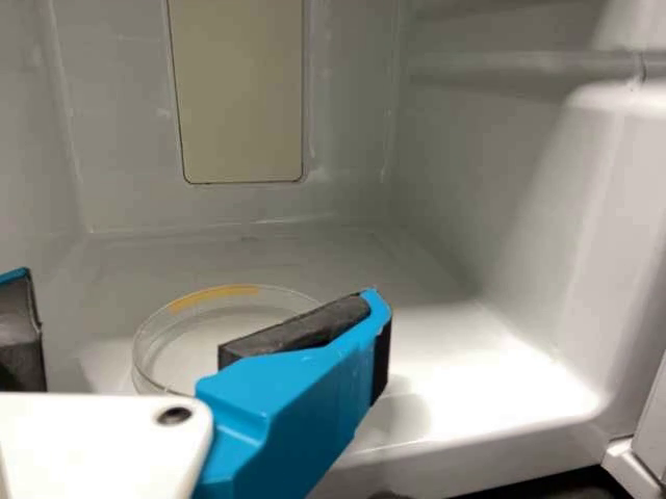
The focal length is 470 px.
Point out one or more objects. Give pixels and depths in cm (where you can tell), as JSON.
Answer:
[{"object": "incubator", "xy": [489, 355], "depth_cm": 25.8}, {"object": "clear round petri dish", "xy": [209, 337]}]

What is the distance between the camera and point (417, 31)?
0.392 metres

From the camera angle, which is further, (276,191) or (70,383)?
(276,191)

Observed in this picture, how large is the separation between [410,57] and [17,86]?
0.987 ft

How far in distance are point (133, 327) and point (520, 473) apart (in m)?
0.220

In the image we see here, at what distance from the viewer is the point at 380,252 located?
397mm

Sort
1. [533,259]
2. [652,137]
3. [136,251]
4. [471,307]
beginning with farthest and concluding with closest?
[136,251] → [471,307] → [533,259] → [652,137]

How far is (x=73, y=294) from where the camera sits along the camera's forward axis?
1.028 ft

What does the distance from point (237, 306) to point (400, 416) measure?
114 mm

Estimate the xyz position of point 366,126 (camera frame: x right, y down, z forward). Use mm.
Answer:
(35, -113, 437)

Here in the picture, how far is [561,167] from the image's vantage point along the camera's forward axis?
0.777ft

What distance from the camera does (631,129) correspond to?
0.640 ft

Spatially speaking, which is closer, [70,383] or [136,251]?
[70,383]

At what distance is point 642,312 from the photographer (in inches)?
7.78

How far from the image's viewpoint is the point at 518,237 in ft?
0.899

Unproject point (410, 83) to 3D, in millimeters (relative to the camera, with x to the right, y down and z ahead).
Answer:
(71, -143, 410)

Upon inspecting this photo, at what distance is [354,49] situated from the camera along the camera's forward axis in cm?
41.1

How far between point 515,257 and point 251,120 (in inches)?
10.04
